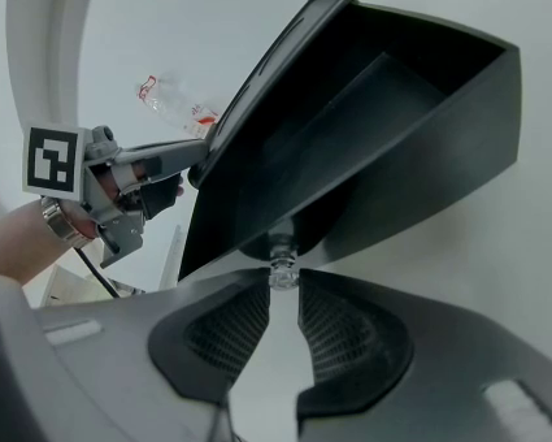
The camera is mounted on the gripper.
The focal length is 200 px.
the point at 163,98 depth estimate (centimeters): 42.3
distant one of the point at 190,303, the point at 221,104: point at 221,104
which farther the point at 114,170 or the point at 165,78: point at 165,78
lens-to-point at 244,51 distance (centimeters): 35.0
Euclidean distance the point at 114,170 to the point at 244,51 (centimeters): 40.6
